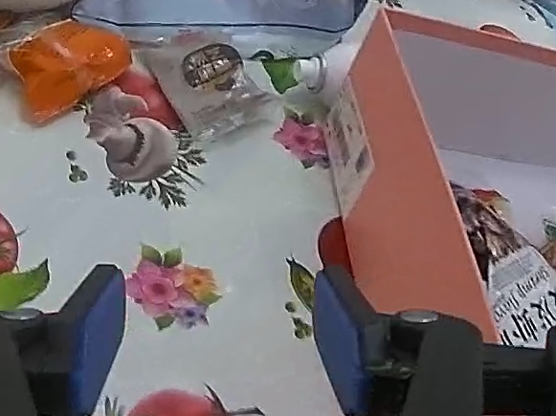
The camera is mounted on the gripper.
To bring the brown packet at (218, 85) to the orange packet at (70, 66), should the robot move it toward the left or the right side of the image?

Left.

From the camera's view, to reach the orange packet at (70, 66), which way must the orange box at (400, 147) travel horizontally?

Left.

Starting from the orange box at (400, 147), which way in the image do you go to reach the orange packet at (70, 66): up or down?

Up.

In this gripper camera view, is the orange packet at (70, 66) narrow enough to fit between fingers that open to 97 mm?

Yes.

